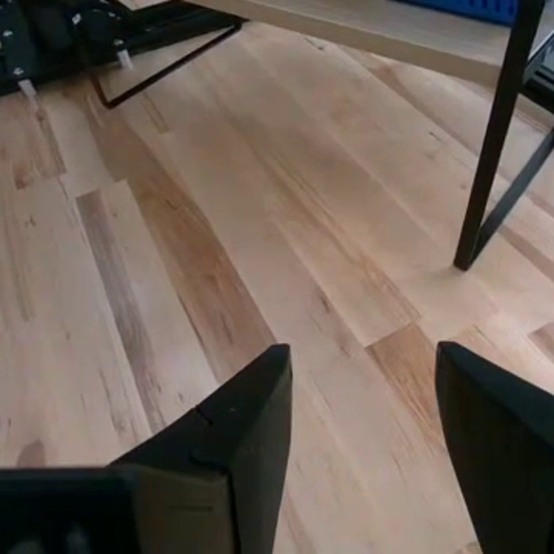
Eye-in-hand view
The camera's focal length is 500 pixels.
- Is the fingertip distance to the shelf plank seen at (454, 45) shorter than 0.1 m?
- No
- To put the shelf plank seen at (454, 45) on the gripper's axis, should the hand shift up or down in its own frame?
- Up
